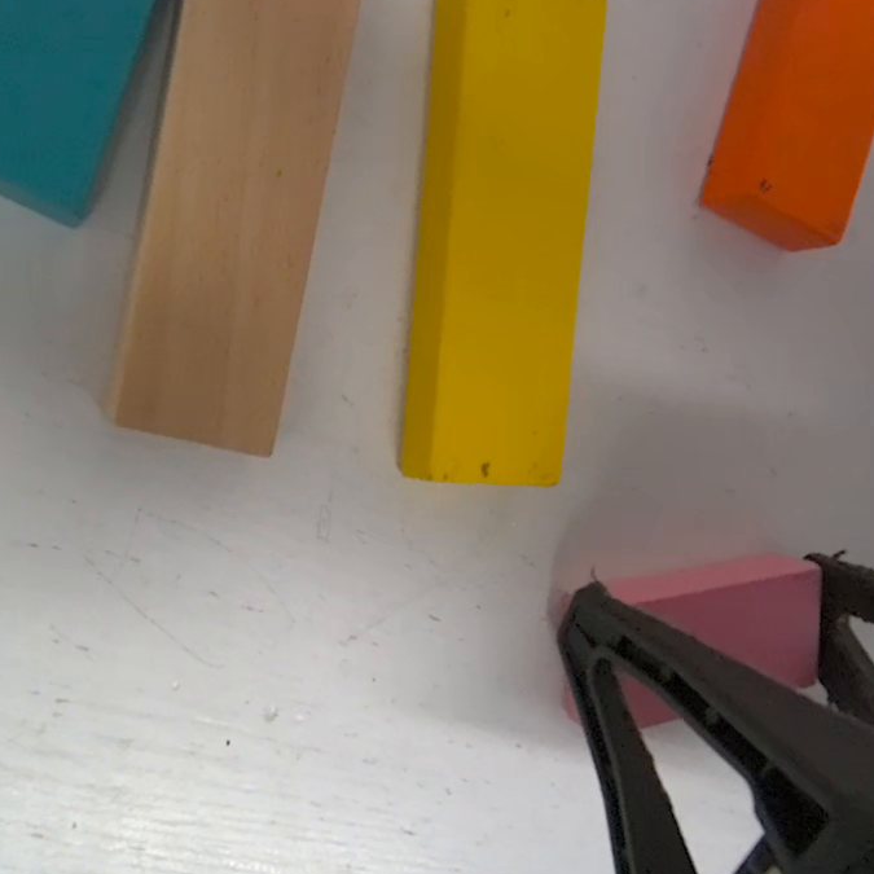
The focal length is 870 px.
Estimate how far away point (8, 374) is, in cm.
15.1
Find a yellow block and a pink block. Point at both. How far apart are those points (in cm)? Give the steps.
Yellow block: at (517, 8), depth ≈ 15.6 cm
Pink block: at (750, 607), depth ≈ 19.5 cm
Gap across the image ≈ 12.1 cm
Depth gap = 19.5 - 15.6 = 3.9 cm
Distance = √(gap across the image² + depth gap²) = √(12.1² + 3.9²) = 12.7 cm
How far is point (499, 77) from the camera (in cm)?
15.8
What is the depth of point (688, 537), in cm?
20.0
